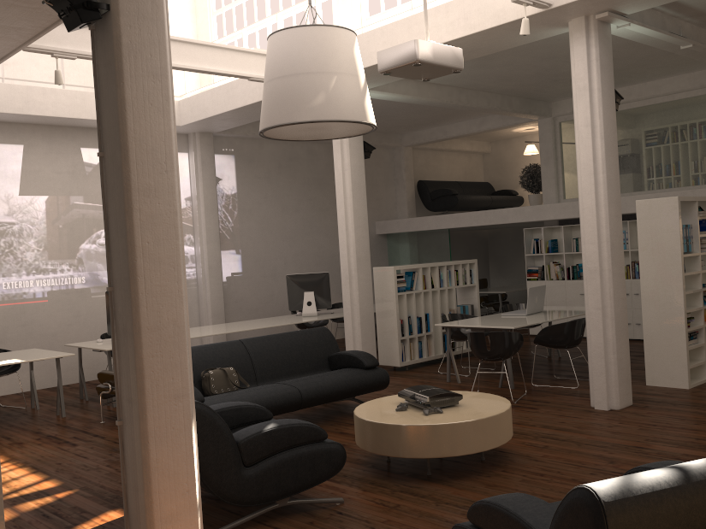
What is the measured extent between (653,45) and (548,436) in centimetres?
626

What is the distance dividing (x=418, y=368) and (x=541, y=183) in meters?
6.77

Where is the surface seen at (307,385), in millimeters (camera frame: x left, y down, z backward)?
(569, 1531, -9589)

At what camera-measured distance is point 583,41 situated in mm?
9470

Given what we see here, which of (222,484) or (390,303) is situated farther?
(390,303)

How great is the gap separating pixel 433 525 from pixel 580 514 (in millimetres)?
2933

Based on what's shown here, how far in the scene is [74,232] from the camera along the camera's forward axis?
15.0m

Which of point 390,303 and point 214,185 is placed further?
point 214,185

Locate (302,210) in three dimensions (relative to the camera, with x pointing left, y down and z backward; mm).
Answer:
(1242, -1330, -18771)

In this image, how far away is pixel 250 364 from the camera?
33.3 feet

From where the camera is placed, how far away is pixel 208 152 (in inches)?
655

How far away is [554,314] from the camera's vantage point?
41.3 ft

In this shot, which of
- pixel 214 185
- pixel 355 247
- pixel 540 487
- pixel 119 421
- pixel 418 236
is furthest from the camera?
pixel 418 236

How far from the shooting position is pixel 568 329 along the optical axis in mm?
11121

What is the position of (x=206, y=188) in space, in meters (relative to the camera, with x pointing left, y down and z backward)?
(3.17, -1.65, -16.59)

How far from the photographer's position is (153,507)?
5.24 meters

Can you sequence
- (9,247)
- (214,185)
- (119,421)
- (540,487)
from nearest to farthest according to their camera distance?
(119,421) < (540,487) < (9,247) < (214,185)

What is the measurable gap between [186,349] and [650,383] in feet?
25.6

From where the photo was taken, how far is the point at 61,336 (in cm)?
1475

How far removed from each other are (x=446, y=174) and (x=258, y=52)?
11367mm

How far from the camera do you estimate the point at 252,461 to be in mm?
6206

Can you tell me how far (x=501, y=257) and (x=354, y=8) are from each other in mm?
11946

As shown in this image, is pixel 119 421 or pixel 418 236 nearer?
pixel 119 421
